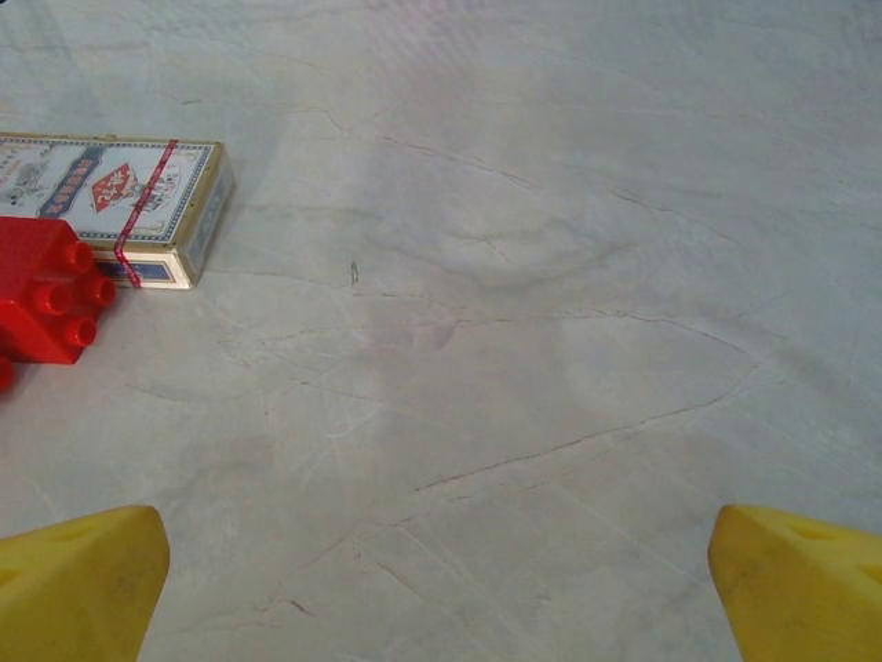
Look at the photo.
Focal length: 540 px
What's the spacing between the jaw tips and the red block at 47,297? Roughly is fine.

13 centimetres

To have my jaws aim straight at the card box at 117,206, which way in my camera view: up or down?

Up

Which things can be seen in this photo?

A red toy block, a small decorated box with a red strip on it, and two yellow gripper fingers over a grey surface.

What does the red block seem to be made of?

Hard, shiny plastic

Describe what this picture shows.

A gripper with yellow fingers is over a mostly empty grey, veined surface, with a red studded block and a patterned box at the left edge.

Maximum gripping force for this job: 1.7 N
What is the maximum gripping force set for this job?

1.7 N

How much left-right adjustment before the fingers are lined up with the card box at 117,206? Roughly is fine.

11 centimetres to the left

